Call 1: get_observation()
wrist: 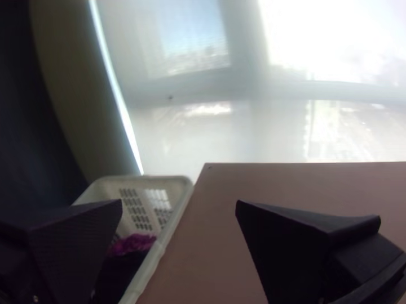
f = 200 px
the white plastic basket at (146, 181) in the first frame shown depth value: 56 cm.
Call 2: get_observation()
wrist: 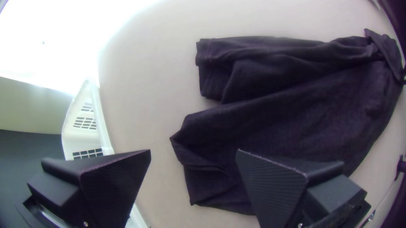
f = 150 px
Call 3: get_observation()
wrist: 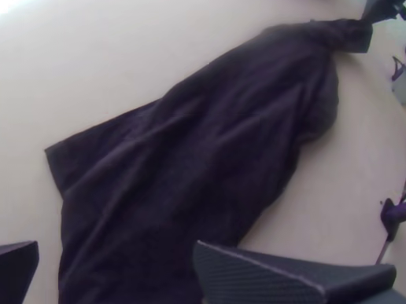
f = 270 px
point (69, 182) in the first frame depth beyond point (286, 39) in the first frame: 61 cm.
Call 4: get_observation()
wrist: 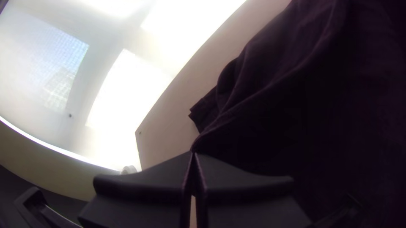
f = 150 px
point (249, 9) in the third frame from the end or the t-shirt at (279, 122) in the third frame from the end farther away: Point (249, 9) in the third frame from the end.
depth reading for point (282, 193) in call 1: 44 cm.
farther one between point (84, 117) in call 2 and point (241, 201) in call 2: Point (84, 117) in call 2.
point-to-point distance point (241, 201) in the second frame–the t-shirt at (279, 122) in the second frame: 12 cm.
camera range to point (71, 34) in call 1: 66 cm.
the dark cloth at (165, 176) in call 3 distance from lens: 28 cm.
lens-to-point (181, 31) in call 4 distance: 37 cm.
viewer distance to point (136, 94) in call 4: 44 cm.
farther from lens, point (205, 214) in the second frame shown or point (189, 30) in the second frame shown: Point (189, 30) in the second frame shown.
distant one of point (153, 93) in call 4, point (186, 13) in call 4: Point (153, 93) in call 4.
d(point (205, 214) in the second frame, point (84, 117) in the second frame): 51 cm.
